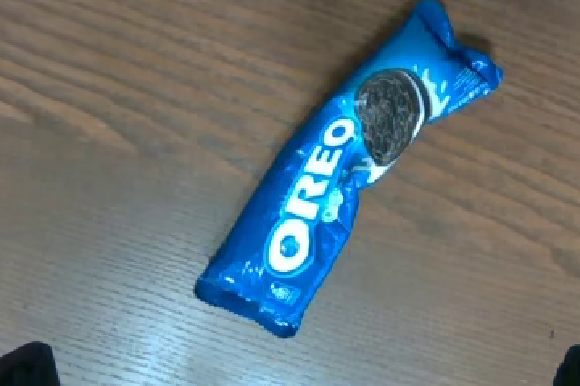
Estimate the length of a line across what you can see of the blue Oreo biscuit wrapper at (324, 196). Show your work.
True size ≈ 18.7 cm
Opposite edges: (232, 309), (455, 37)
Size in pixels = √((455 - 232)² + (309 - 37)²) = 352 px
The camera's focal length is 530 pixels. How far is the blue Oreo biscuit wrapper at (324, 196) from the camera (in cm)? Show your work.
Distance = focal length × true size / size in pixels = 530 × 18.7 / 352 = 28.2 cm
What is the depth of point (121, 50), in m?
0.289
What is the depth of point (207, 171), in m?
0.294
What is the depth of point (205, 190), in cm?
29.4
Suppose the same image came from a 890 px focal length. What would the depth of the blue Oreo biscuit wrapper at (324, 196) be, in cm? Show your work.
Distance = focal length × true size / size in pixels = 890 × 18.7 / 352 = 47.3 cm
